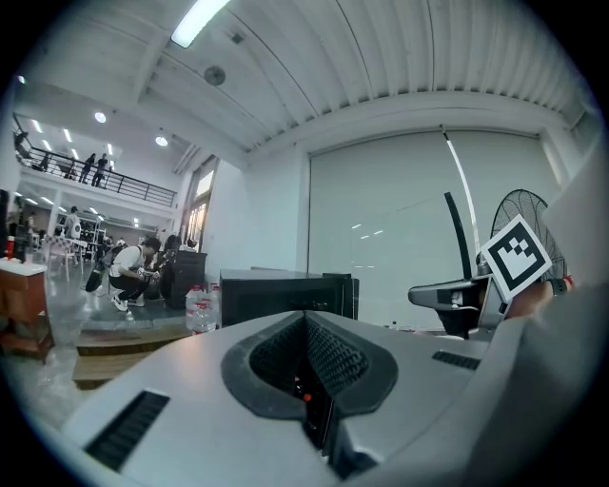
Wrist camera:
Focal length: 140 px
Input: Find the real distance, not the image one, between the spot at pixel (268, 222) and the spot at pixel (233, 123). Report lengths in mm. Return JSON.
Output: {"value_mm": 1691}
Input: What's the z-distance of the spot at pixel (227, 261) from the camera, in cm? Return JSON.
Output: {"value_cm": 230.1}
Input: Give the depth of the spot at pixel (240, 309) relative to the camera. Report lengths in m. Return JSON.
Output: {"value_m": 0.332}
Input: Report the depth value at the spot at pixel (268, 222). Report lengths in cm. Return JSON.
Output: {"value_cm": 194.5}
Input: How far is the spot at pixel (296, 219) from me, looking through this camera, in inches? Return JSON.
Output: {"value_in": 67.7}
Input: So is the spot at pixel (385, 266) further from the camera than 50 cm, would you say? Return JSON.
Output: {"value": true}
